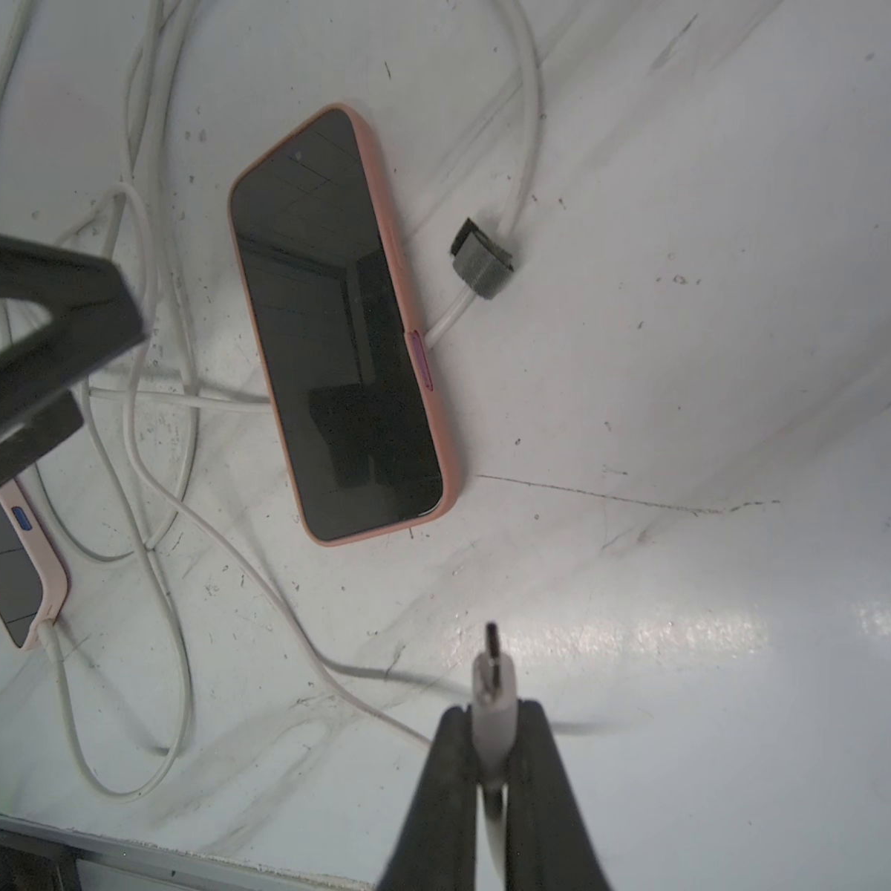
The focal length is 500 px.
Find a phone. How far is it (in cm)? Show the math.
Position in the image: (365, 431)
Edges: (291, 134), (389, 531)
Span in pixels = √((389 - 291)² + (531 - 134)²) = 409 px
True span ≈ 15.3 cm
Distance = focal length · true span / span in pixels = 500 · 15.3 / 409 = 18.7 cm
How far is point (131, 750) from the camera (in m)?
0.302
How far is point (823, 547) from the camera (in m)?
0.145
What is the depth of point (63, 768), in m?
0.338
